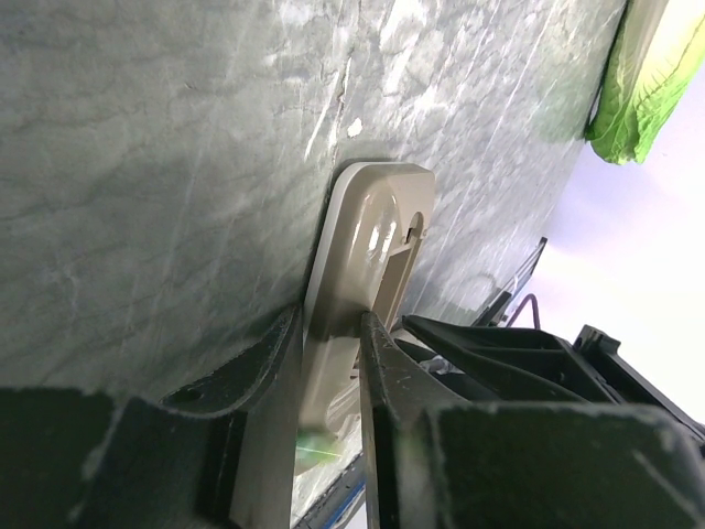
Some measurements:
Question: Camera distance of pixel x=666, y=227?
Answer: Around 60.9 cm

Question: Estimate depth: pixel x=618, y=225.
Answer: Around 64.6 cm

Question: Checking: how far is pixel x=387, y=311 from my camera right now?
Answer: Around 17.3 cm

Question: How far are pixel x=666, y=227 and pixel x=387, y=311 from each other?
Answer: Around 62.2 cm

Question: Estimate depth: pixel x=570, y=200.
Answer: Around 67.4 cm

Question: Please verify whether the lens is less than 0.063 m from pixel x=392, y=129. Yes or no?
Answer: No

